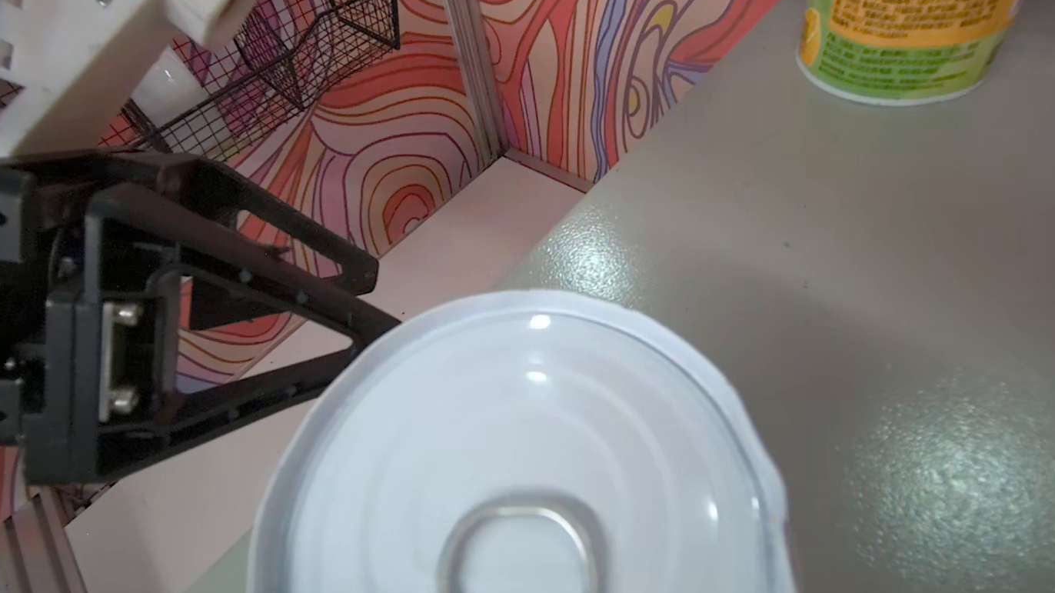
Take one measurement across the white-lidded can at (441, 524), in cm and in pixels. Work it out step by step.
True span: about 7.3 cm
Edge pixels: (255, 524), (786, 524)
Span in the image = 786 - 255 = 531 px
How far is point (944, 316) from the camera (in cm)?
15.1
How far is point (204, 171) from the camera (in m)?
0.202
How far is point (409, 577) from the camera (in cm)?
6.9
